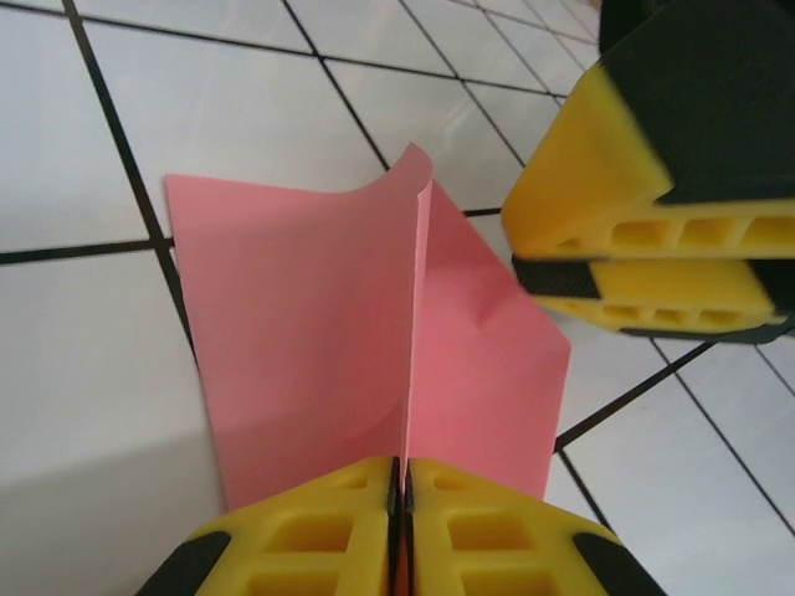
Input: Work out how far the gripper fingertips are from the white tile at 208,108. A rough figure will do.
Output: 15 centimeters.
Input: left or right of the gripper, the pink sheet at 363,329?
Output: Left.
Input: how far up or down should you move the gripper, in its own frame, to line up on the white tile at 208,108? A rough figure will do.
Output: Up 6 centimeters.
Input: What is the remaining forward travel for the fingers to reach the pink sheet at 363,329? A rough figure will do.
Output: 7 centimeters.
